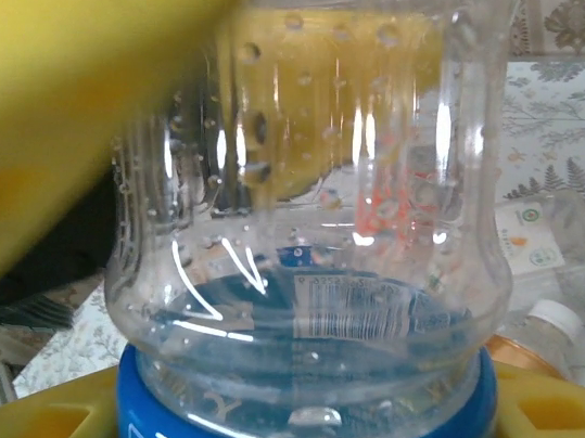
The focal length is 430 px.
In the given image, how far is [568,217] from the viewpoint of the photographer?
307 mm

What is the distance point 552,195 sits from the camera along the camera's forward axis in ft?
1.24

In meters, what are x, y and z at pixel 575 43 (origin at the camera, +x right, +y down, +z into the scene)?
(0.333, -0.206, 0.487)

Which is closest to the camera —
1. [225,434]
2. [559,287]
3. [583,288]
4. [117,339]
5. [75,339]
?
[225,434]

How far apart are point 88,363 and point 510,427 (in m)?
0.59

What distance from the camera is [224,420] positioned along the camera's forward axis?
6.0 cm

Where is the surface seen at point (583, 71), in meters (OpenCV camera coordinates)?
(0.316, -0.161, 0.451)

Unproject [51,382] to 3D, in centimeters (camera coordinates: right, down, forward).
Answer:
(-32.3, 21.9, 56.7)

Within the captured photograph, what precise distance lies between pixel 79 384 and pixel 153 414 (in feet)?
0.08

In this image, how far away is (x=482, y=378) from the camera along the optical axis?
72 millimetres

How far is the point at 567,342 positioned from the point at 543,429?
25.7 cm

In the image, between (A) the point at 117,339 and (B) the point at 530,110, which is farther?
(A) the point at 117,339

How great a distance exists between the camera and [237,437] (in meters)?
0.06

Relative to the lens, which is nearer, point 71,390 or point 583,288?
point 71,390

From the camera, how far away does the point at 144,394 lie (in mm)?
67

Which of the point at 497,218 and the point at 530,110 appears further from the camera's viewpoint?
the point at 530,110

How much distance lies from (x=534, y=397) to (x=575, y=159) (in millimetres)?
401

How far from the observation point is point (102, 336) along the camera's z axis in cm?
57.4

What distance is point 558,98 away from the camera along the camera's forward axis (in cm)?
44.5

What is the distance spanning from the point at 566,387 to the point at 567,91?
1.565 feet

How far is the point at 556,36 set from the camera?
0.49 m

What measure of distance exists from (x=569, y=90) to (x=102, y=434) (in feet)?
1.73

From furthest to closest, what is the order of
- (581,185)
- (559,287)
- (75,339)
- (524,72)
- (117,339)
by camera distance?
(75,339) → (117,339) → (524,72) → (581,185) → (559,287)
